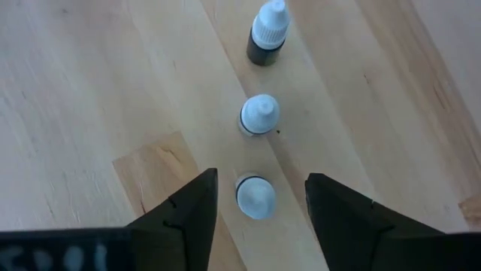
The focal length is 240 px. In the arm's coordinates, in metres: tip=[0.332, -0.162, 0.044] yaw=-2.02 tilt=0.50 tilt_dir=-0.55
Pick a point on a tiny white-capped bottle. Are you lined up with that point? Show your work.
Tiny white-capped bottle: pixel (254, 189)
Spot straight below the gripper: (264, 180)
Gap right in the image ≈ -0.005 m
Gap up in the image ≈ -0.004 m
Image right, in the arm's axes = (cos(yaw), sin(yaw)) = (cos(-2.02), sin(-2.02)) = (-0.434, -0.901)
Image up, in the arm's axes = (-sin(yaw), cos(yaw)) = (0.901, -0.434)
Move = gap right × image right + gap up × image up = -0.005 × (-0.434, -0.901) + (-0.004) × (0.901, -0.434) = (-0.001, 0.006) m
Target = tip + move = (0.332, -0.162) + (-0.001, 0.006) = (0.331, -0.156) m
Distance to move = √((-0.001)² + 0.006²) = 0.006 m
Lined up (within 0.02 m)? 0.006 < 0.02, so yes
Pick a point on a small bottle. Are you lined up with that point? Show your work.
Small bottle: pixel (267, 35)
Spot straight below the gripper: (264, 180)
Gap right in the image ≈ 0.002 m
Gap up in the image ≈ 0.068 m
Image right, in the arm's axes = (cos(yaw), sin(yaw)) = (cos(-2.02), sin(-2.02)) = (-0.434, -0.901)
Image up, in the arm's axes = (-sin(yaw), cos(yaw)) = (0.901, -0.434)
Move = gap right × image right + gap up × image up = 0.002 × (-0.434, -0.901) + 0.068 × (0.901, -0.434) = (0.060, -0.031) m
Target = tip + move = (0.332, -0.162) + (0.060, -0.031) = (0.392, -0.193) m
Distance to move = √(0.060² + (-0.031)²) = 0.068 m
Lined up (within 0.02 m)? 0.068 ≥ 0.02, so no
